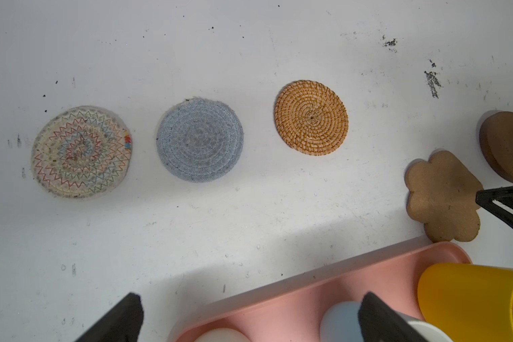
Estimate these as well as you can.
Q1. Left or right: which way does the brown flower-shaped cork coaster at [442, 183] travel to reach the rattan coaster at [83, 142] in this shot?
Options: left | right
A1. left

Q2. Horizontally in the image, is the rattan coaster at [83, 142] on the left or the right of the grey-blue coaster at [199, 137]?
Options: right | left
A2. left

